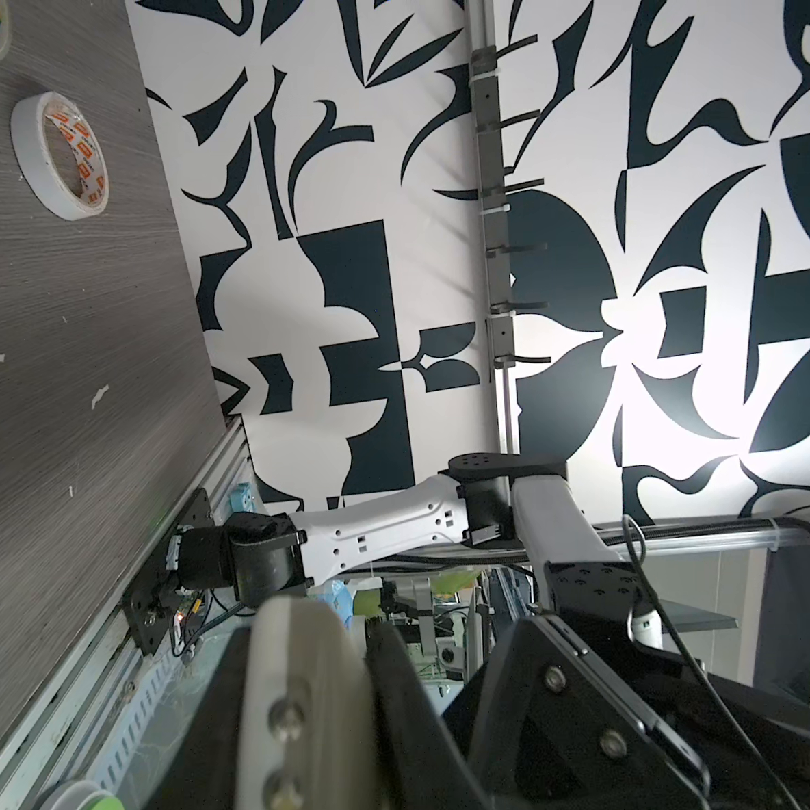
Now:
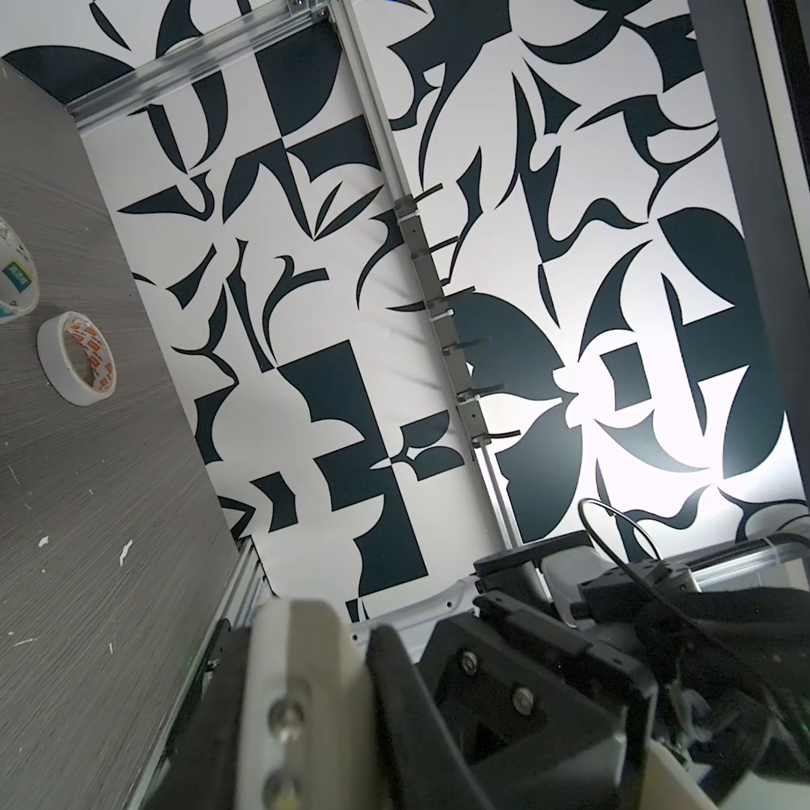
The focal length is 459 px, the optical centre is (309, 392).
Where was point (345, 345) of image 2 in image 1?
[377, 226]
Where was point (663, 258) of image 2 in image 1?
[770, 191]
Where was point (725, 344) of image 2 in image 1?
[804, 307]
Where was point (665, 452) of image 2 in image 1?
[697, 413]
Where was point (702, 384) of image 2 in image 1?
[763, 348]
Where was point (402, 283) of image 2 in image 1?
[458, 163]
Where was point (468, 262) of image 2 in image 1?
[540, 151]
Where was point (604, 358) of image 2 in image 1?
[664, 297]
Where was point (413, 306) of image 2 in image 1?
[464, 194]
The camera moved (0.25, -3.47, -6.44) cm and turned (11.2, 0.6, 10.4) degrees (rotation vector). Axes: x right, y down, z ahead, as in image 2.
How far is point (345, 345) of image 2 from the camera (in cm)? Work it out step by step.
In image 1: (377, 226)
Lens distortion: small, but non-square pixels can throw off triangulation
Estimated depth ≈ 78.4 cm
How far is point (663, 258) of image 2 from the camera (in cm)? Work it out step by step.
In image 1: (770, 191)
Lens distortion: small, but non-square pixels can throw off triangulation
Estimated depth ≈ 72.9 cm
